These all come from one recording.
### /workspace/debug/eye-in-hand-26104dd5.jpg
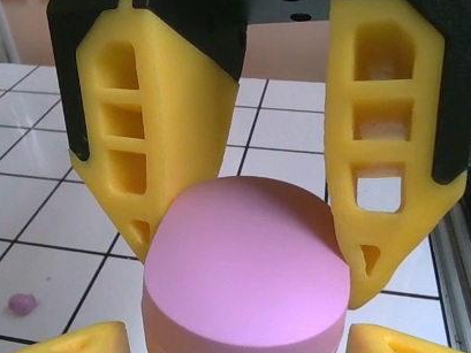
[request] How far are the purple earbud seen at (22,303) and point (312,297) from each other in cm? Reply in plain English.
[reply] Best guess: 35.7 centimetres.
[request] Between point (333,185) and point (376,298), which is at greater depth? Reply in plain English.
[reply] I'd go with point (376,298).
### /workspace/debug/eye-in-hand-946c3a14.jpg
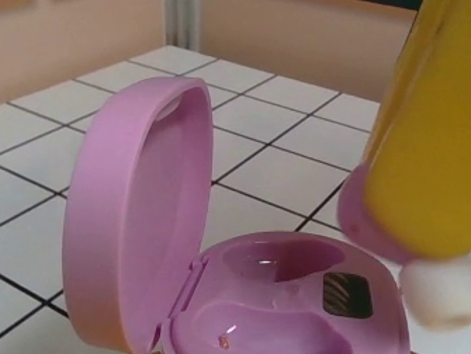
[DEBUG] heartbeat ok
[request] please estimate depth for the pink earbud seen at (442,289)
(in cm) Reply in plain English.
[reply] Looks like 7.9 centimetres.
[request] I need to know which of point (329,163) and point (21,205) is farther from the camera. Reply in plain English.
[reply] Looks like point (329,163).
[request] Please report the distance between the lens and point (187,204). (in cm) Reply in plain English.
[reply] Its depth is about 12.1 centimetres.
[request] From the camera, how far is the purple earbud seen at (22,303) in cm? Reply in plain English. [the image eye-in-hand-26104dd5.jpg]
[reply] Roughly 37.2 centimetres.
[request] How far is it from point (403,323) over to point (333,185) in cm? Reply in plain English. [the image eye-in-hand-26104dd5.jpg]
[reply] Roughly 31.7 centimetres.
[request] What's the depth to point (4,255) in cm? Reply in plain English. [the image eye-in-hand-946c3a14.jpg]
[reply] Looks like 42.7 centimetres.
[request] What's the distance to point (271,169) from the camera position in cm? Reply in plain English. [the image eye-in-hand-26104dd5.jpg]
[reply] Estimated at 53.0 centimetres.
